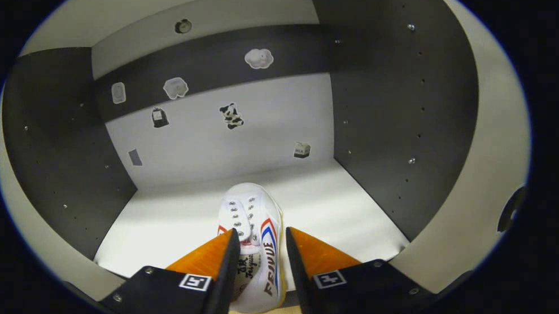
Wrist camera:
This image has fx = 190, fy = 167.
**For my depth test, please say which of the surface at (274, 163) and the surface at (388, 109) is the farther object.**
The surface at (274, 163)

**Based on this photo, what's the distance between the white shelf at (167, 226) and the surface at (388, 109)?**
0.386 m

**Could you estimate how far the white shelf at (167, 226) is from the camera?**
0.247 m

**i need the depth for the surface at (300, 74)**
0.289 m

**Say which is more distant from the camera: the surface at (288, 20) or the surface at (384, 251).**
The surface at (288, 20)

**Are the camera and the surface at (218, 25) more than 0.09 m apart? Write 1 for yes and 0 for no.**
1

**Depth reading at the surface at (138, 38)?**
0.179 m

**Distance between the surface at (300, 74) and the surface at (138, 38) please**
0.328 m

